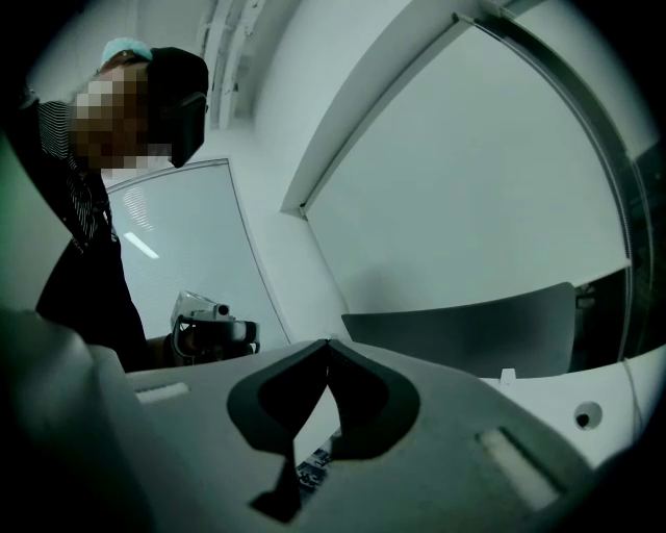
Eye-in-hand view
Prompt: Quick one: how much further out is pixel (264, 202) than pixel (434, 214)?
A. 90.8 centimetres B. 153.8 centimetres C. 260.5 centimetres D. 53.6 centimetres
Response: D

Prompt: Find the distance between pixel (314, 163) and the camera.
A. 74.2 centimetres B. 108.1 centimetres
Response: A

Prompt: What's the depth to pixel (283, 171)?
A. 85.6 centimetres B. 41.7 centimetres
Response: A

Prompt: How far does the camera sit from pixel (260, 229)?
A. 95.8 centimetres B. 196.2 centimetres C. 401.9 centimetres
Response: A

